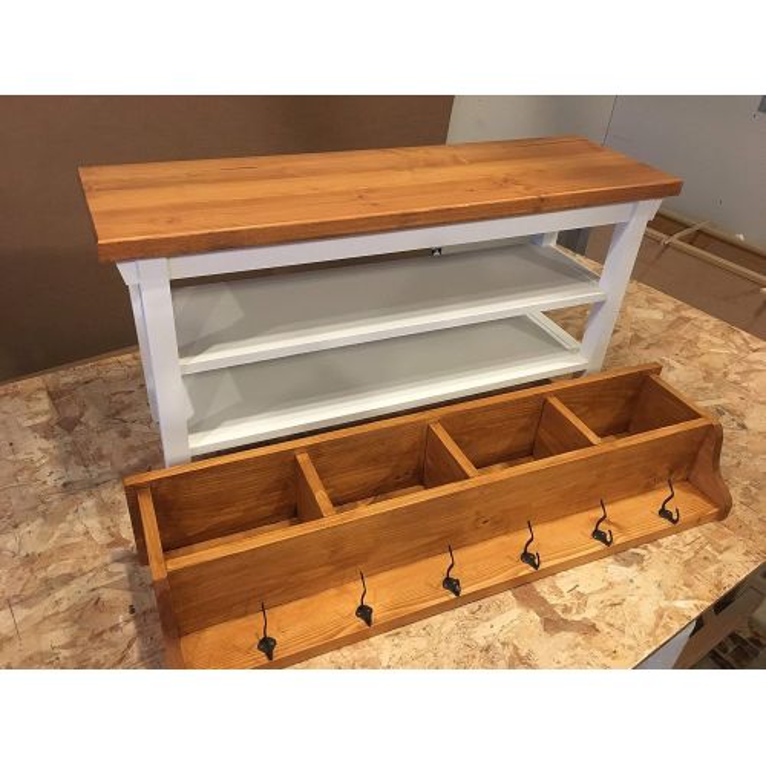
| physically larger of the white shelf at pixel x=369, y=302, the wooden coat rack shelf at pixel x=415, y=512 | the wooden coat rack shelf |
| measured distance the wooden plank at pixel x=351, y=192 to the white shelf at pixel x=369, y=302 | 0.8 feet |
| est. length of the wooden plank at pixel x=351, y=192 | 3.3 feet |
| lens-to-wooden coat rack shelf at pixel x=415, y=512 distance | 5.8 feet |
